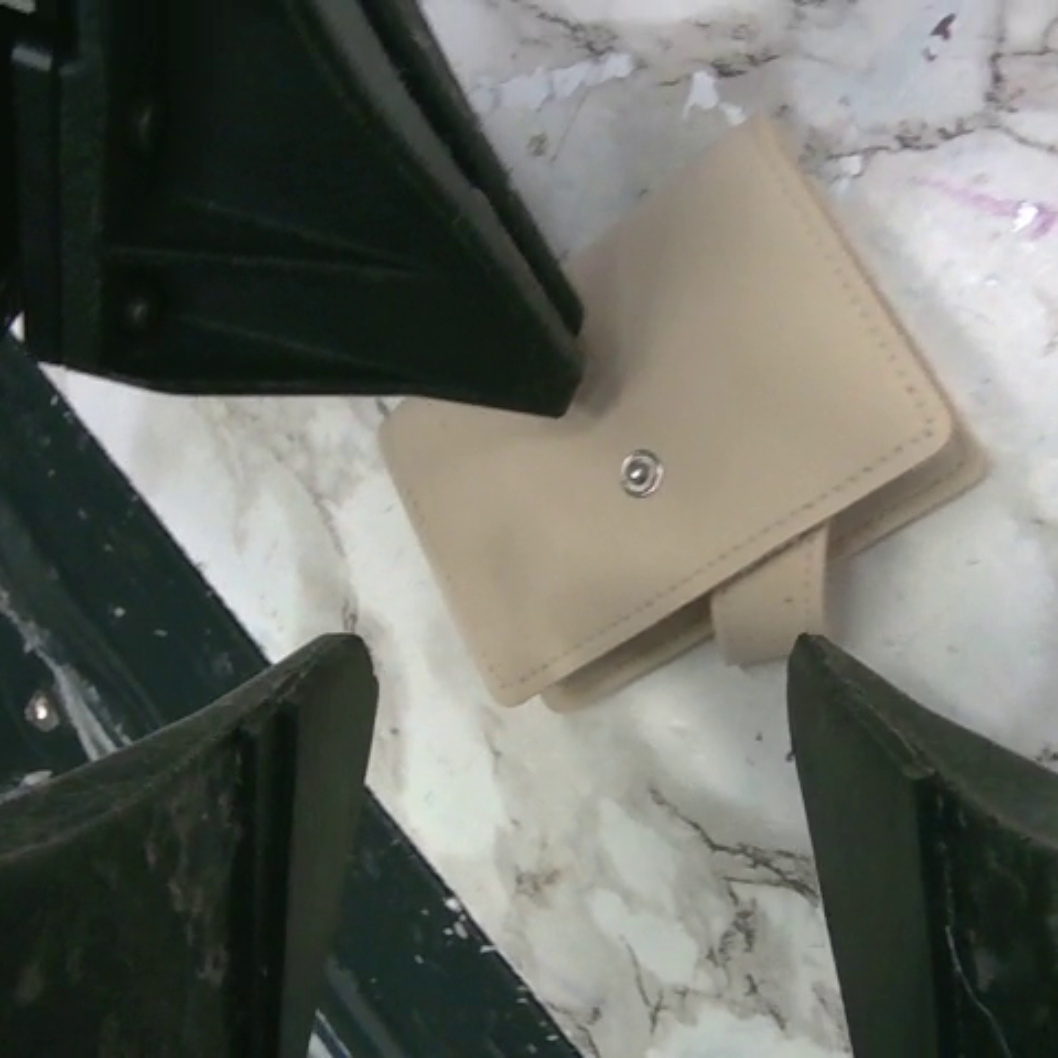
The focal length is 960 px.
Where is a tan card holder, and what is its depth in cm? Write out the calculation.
Location: (633, 527)
Edges: (443, 590), (889, 310)
Size in pixels = sqrt((889 - 443)^2 + (590 - 310)^2) = 527 px
Real size: about 10.3 cm
Distance from the camera = focal length * real size / size in pixels = 960 * 10.3 / 527 = 18.8 cm
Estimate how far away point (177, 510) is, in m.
0.266
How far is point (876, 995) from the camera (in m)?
0.101
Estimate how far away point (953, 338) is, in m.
0.173
